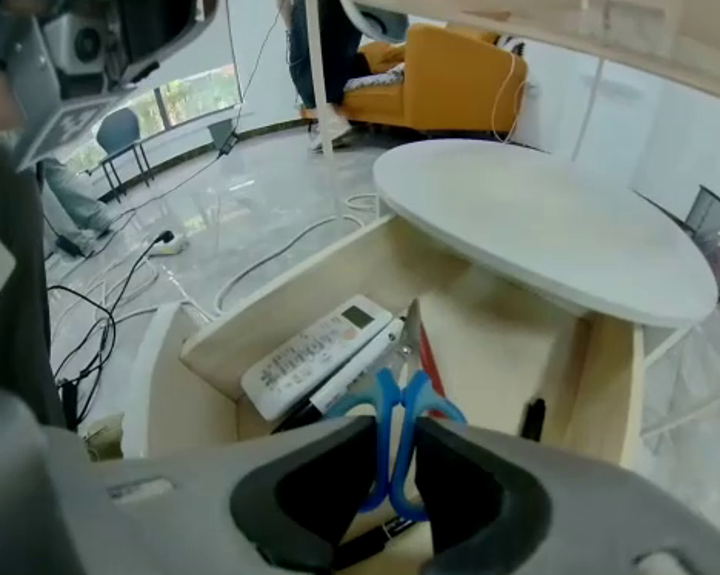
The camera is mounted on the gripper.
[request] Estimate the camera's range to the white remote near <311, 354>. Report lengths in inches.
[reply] ~7.1 inches
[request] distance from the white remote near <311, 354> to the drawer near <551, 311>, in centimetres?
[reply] ~24.8 centimetres
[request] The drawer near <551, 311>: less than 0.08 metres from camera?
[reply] no
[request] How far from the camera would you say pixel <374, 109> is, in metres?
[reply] ~0.938 metres
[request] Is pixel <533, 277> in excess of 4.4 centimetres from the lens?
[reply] yes
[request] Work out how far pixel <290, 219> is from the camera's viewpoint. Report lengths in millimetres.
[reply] ~623 millimetres
